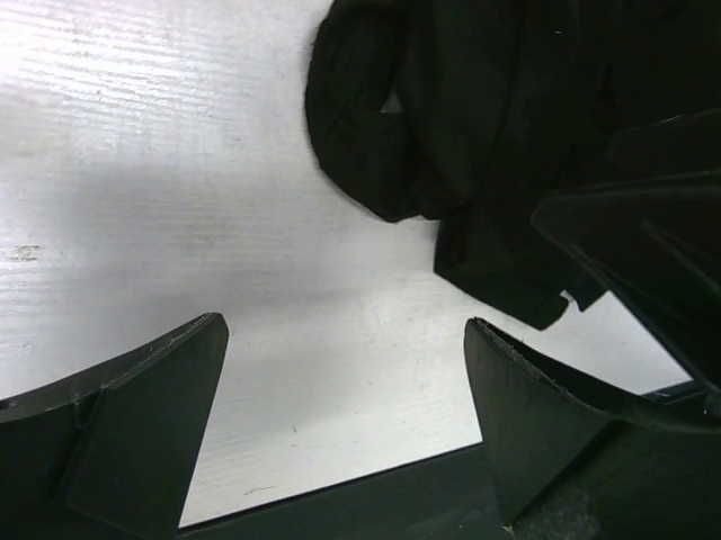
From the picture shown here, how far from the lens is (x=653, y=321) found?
0.136m

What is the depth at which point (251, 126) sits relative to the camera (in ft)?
0.595

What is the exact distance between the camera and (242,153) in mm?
182

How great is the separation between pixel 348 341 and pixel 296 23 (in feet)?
0.486

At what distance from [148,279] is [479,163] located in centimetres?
14.6

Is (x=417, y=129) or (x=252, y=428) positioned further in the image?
(x=252, y=428)

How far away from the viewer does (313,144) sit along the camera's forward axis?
0.190 m

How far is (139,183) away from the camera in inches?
6.58

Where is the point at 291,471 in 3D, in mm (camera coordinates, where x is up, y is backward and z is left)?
(-105, -236, 36)

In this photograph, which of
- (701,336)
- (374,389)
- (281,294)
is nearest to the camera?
(701,336)

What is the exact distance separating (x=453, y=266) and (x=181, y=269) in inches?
5.10

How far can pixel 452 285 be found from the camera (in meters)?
0.255

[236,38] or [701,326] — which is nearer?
[701,326]

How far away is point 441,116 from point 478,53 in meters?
0.026

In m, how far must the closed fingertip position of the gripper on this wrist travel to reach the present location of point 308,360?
0.080

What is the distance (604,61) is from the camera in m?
0.178

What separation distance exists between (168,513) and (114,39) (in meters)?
0.152

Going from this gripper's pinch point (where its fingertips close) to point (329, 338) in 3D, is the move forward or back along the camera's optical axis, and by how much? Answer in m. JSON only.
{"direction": "forward", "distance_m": 0.076}

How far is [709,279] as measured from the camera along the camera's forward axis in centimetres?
12.5

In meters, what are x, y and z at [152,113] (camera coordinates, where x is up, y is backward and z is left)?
(0.060, -0.163, 0.076)

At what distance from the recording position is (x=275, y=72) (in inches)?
7.09

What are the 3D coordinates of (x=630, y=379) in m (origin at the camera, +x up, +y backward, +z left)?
(-0.091, -0.383, -0.238)

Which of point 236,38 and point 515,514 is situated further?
point 236,38

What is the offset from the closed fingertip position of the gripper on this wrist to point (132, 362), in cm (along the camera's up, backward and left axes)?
(-0.3, 5.0, 4.6)

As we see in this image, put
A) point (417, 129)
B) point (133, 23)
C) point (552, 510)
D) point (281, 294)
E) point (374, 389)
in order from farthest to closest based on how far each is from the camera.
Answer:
point (374, 389) → point (281, 294) → point (417, 129) → point (133, 23) → point (552, 510)

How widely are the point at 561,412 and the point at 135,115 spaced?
0.545 feet

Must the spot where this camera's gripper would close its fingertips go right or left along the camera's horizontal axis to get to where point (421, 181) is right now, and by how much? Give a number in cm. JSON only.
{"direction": "right", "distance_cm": 3.3}
